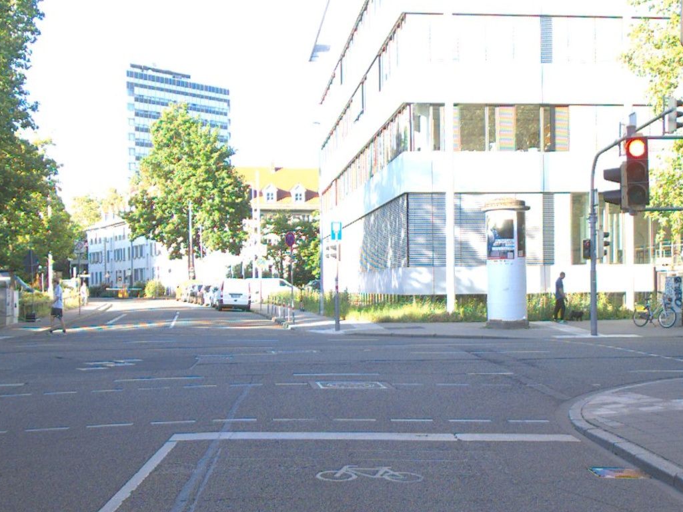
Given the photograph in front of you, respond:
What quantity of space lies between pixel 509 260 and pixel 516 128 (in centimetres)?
1846

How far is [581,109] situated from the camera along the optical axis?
157 ft

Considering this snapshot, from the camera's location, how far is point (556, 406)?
14083 mm

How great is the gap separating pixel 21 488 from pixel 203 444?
2.32m

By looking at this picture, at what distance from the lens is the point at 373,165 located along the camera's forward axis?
5952 cm

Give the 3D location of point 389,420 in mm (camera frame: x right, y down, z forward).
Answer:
(567, 1821, 12481)

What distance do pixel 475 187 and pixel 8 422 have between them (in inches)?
1402

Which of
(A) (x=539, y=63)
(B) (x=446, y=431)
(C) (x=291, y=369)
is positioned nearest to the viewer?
(B) (x=446, y=431)

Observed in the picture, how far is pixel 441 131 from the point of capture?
47471 mm

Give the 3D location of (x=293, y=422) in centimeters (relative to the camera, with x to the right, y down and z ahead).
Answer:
(-55, 181, 1230)

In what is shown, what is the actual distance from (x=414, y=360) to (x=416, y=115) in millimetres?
31367

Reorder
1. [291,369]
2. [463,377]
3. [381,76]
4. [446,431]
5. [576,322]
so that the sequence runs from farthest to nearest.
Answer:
1. [381,76]
2. [576,322]
3. [291,369]
4. [463,377]
5. [446,431]

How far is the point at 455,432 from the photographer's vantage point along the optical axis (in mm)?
11626

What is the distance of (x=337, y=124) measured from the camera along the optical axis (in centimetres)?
7954

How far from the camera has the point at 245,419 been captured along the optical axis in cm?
1266

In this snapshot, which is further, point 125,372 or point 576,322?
point 576,322

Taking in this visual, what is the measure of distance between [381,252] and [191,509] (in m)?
48.4

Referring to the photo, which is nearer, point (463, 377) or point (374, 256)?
point (463, 377)

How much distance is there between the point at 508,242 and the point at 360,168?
96.5ft

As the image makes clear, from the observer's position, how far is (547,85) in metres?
47.7

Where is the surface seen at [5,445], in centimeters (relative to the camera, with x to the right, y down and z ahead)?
(-351, 189, 1132)

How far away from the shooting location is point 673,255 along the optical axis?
46.7m

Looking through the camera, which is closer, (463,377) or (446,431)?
(446,431)
